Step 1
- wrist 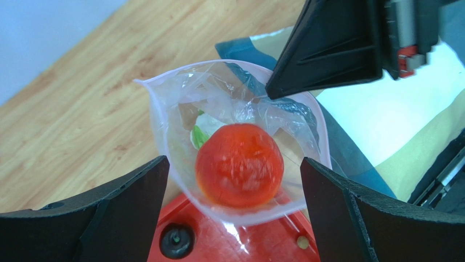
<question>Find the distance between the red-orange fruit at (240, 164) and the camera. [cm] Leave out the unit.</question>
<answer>17.2</answer>
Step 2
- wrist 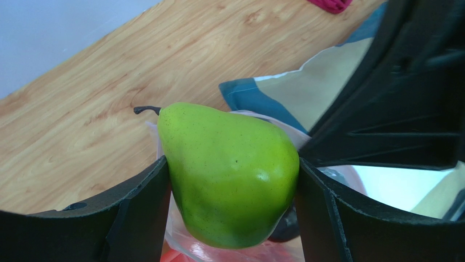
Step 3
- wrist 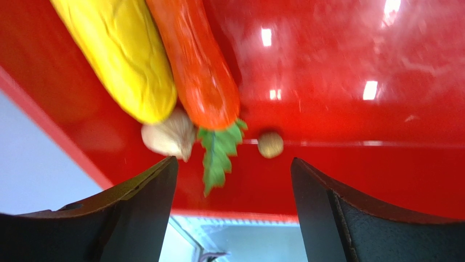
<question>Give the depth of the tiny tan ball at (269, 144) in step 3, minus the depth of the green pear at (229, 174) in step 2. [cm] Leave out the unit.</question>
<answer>10.9</answer>
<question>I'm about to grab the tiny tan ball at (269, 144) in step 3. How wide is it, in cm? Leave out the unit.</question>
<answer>2.4</answer>
